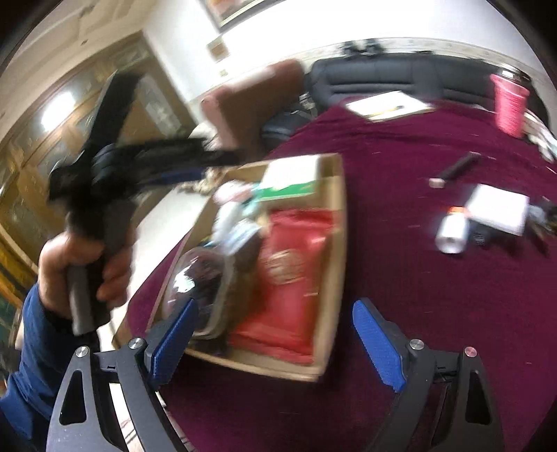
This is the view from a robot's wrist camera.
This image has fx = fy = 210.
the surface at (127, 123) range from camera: 2.041 m
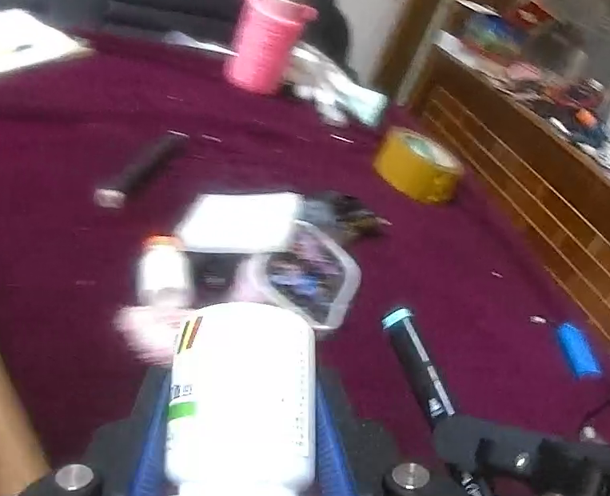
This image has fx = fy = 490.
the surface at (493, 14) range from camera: 1.263 m
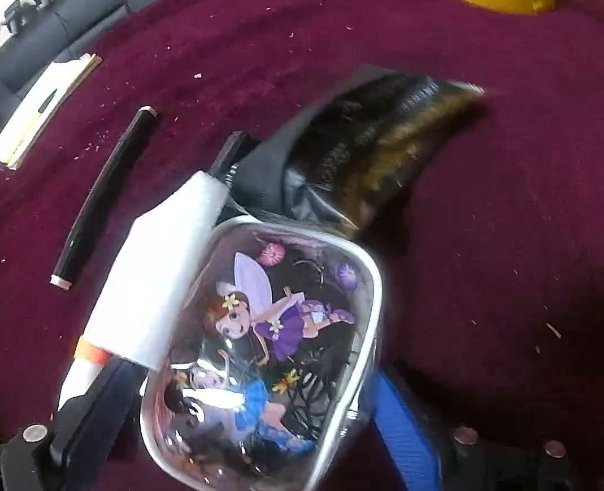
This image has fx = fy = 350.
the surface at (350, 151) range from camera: 0.122 m
